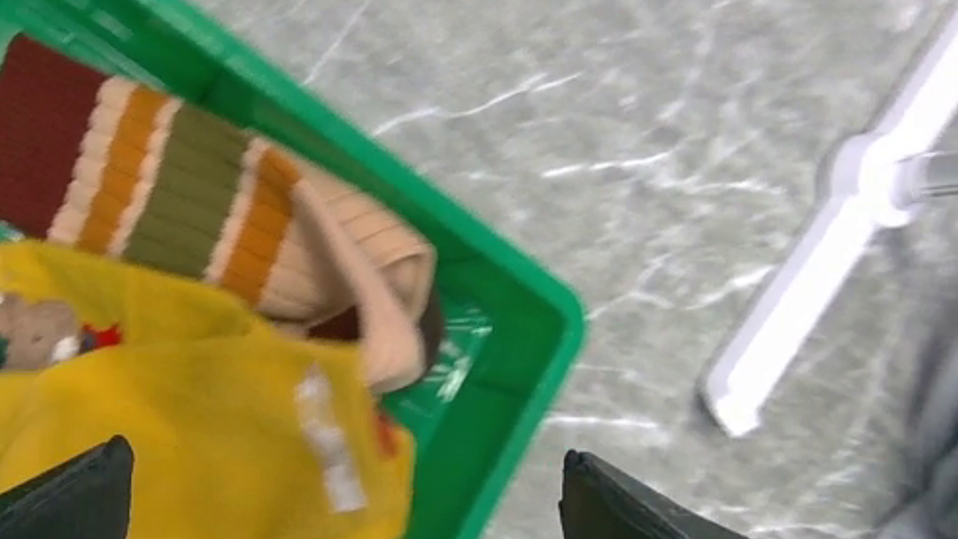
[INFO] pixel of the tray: (532,337)
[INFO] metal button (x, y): Not in this picture.
